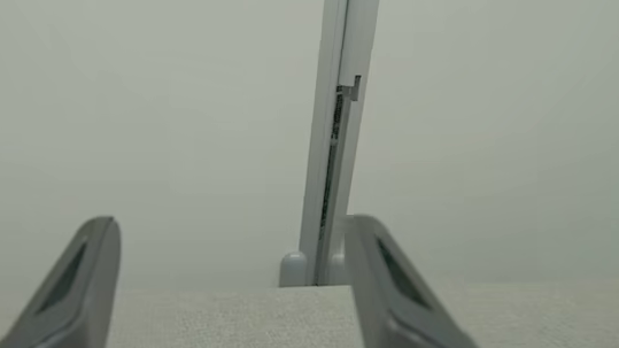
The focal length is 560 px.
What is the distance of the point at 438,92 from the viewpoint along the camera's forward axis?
800 mm

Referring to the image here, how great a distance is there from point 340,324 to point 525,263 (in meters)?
0.606

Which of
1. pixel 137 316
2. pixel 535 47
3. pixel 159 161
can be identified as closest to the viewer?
pixel 137 316

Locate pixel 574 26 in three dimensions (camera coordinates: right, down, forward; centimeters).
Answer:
(36.5, -20.4, 82.8)

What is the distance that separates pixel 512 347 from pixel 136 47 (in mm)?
518

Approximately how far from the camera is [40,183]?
68.2 cm

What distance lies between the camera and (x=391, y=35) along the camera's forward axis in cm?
75.6

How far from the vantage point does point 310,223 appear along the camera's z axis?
81.4 cm

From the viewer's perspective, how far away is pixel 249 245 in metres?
0.793

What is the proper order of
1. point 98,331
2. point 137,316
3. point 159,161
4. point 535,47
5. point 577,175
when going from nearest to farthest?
1. point 98,331
2. point 137,316
3. point 159,161
4. point 535,47
5. point 577,175

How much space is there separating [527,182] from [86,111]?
64.6 centimetres

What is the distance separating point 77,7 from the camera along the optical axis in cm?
63.5

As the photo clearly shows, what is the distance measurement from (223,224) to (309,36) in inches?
10.89

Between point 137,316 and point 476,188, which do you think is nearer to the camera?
point 137,316

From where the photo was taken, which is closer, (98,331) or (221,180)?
(98,331)

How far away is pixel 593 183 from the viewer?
0.923 metres

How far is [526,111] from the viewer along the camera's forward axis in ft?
2.787

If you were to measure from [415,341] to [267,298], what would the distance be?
39.1 cm

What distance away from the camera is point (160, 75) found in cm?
68.7

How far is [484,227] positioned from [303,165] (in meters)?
0.310

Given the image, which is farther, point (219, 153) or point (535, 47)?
point (535, 47)

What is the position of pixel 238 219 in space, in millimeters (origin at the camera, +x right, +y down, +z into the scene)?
(-100, 64, 777)

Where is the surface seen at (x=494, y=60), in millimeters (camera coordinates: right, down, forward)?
(251, -156, 810)
